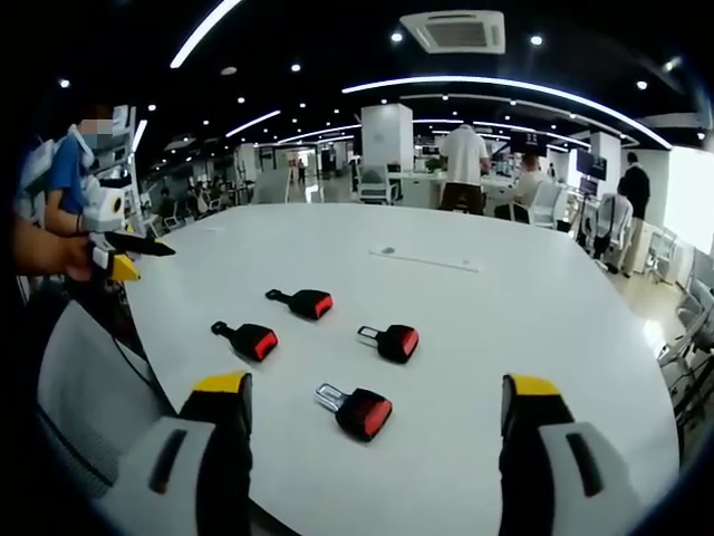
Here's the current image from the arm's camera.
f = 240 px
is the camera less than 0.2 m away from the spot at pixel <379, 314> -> No
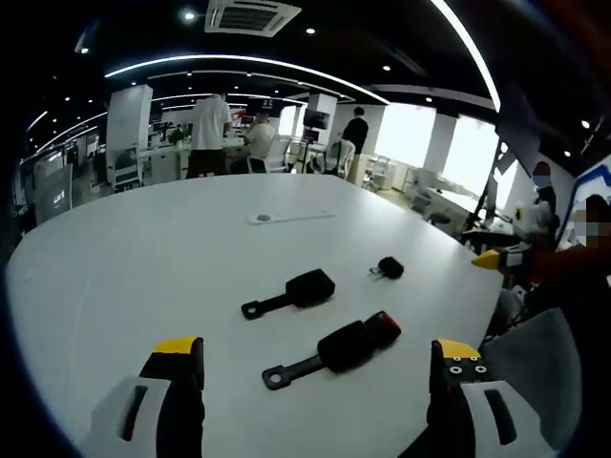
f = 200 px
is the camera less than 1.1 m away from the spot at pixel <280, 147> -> No
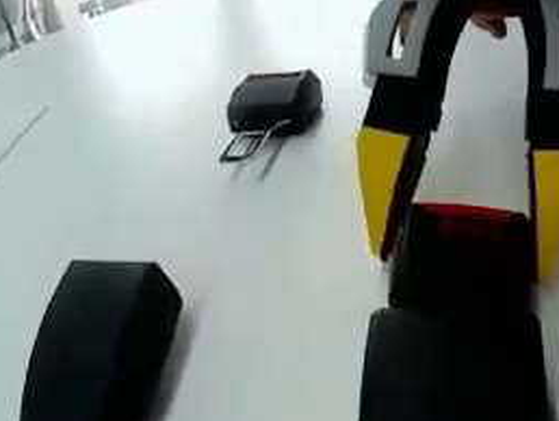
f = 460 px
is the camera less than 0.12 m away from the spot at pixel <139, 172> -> No
